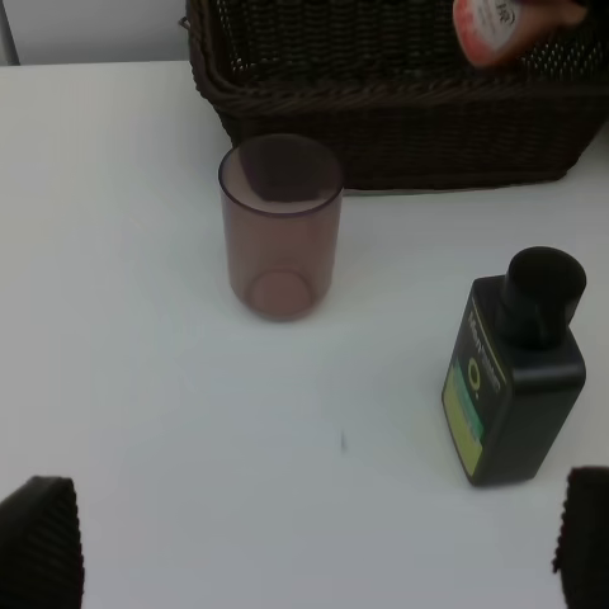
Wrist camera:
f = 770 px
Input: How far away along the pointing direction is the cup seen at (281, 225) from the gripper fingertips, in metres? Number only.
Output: 0.29
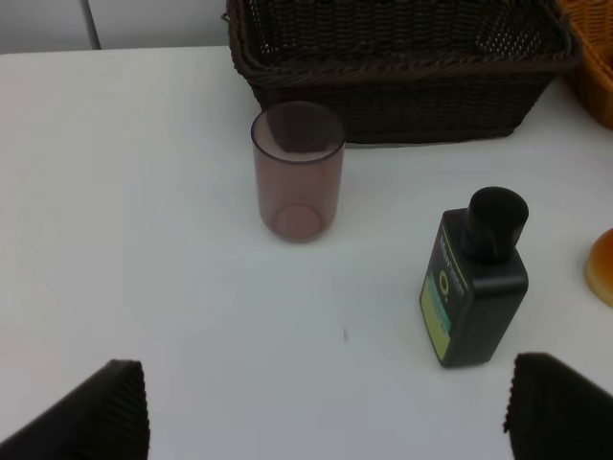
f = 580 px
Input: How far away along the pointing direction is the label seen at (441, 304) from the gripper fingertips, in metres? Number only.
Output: 0.23
